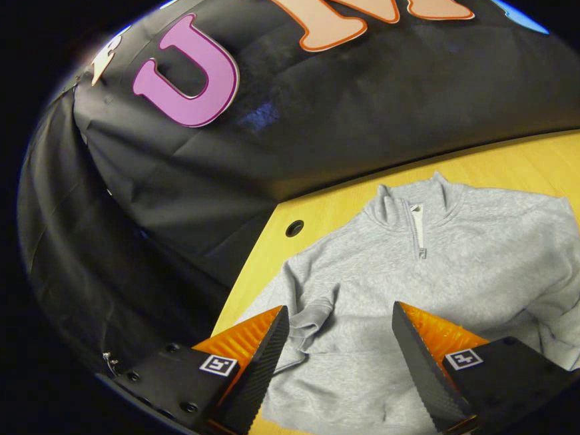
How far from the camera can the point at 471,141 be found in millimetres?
301

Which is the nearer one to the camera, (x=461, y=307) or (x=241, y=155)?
(x=461, y=307)

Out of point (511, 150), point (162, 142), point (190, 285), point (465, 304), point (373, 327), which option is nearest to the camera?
point (465, 304)

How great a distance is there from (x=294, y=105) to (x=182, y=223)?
501 millimetres

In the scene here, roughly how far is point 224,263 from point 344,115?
0.68 meters

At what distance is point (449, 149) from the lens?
34.5 centimetres

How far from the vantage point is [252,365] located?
0.246ft

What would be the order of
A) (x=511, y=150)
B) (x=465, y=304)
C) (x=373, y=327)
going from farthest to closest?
(x=511, y=150)
(x=373, y=327)
(x=465, y=304)

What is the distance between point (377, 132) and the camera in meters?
0.38

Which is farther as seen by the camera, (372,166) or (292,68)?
(372,166)

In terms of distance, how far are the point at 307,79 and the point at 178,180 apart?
419 mm

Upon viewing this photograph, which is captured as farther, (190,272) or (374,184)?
(190,272)

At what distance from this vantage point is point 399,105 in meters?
0.32

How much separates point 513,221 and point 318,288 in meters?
0.32

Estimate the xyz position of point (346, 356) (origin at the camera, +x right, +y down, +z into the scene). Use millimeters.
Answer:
(59, 196, 207)

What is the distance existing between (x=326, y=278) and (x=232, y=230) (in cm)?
41.1

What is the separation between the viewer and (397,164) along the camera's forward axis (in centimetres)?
42.9

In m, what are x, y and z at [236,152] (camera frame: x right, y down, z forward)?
(-0.137, -0.174, 0.488)

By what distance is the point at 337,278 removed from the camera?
1.059 feet

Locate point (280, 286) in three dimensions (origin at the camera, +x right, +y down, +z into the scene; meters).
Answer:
(-0.021, 0.142, 0.372)

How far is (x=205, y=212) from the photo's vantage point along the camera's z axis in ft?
1.98

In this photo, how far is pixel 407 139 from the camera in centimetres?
36.5

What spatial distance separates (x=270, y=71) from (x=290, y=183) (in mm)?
328
